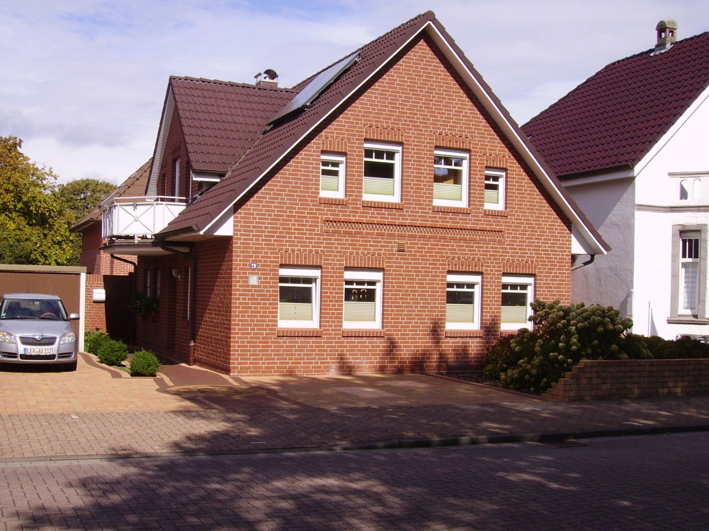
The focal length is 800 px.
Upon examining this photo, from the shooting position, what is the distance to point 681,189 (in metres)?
21.4

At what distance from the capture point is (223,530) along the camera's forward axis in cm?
643

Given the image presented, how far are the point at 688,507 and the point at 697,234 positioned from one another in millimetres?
15118

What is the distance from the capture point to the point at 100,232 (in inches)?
1549

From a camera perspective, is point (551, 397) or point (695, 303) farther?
point (695, 303)

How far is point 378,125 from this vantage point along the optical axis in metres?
18.3

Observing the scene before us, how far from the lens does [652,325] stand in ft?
70.1

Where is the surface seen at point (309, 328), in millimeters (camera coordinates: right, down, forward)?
(-987, 1365, 17440)

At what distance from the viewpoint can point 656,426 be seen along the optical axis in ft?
41.2

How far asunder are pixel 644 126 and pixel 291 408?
14176mm

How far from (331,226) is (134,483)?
1044cm

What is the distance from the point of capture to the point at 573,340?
1531 cm

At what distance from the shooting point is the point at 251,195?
665 inches

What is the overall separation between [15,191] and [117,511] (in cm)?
3269

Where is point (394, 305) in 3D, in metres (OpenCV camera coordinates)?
(0.92, 0.91, 18.29)

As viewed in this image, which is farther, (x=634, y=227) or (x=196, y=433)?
(x=634, y=227)

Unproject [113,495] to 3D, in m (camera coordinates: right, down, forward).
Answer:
(-2.21, 2.11, 7.35)

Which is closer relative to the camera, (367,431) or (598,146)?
(367,431)

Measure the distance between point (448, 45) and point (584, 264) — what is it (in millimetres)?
6571

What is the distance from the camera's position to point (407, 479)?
8.52 metres

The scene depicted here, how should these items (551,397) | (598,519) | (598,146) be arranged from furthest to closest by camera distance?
(598,146) > (551,397) > (598,519)

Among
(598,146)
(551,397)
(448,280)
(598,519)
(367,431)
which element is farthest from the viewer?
(598,146)

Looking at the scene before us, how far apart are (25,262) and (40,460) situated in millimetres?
27852
